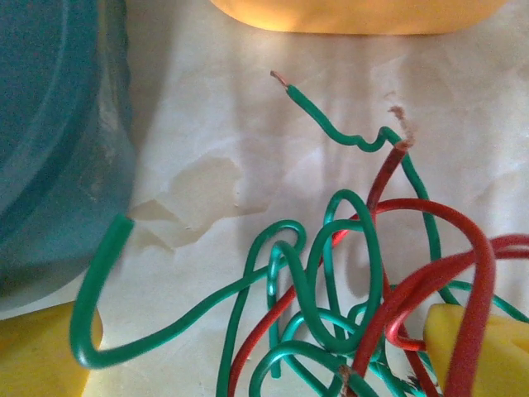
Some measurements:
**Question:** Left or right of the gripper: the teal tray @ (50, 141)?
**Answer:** left

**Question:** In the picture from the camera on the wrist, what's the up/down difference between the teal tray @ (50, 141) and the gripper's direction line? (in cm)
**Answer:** 5.8 up

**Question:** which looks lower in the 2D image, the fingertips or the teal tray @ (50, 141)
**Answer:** the fingertips

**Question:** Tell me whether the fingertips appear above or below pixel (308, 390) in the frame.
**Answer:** above

